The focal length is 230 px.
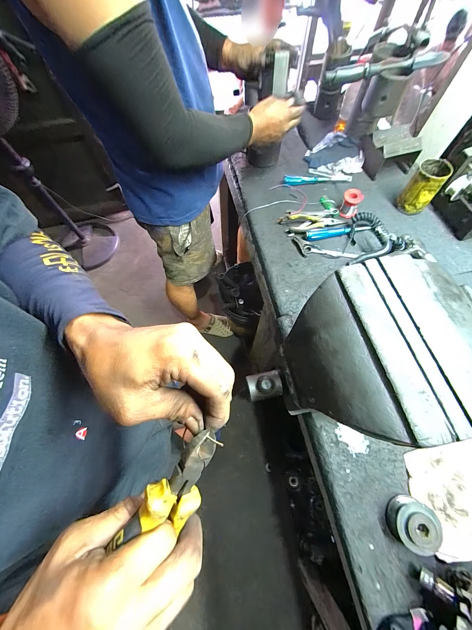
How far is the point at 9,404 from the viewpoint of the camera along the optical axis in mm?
190

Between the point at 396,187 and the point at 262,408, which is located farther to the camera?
the point at 262,408

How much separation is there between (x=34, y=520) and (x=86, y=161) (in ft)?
5.99

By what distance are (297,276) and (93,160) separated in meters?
1.57

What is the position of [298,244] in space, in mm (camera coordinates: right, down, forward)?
(170, -192, 637)

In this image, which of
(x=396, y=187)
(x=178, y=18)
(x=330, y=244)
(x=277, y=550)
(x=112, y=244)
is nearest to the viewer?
(x=178, y=18)

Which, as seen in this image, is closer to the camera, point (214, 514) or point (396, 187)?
point (396, 187)

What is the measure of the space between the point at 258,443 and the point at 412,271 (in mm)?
1164

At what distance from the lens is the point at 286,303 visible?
567mm

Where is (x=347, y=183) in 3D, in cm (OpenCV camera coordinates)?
(34.2, -40.5, 72.2)

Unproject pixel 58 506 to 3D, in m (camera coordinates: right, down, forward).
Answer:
(-0.169, 0.183, 0.223)

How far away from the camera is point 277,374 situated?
1.252 feet

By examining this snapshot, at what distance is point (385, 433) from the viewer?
0.22 meters

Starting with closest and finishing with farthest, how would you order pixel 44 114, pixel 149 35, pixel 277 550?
1. pixel 149 35
2. pixel 277 550
3. pixel 44 114

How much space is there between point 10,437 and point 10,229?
20.2cm

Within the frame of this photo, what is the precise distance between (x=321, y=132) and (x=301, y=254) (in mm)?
613

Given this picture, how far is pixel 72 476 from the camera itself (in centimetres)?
24.3

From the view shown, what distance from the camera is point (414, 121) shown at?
71.92 inches

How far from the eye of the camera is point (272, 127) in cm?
58.6

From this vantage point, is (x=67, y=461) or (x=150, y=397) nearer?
(x=150, y=397)

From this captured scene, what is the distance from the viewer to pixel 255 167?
2.586 feet

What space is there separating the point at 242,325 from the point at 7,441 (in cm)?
99.3

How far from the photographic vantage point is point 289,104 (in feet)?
1.92
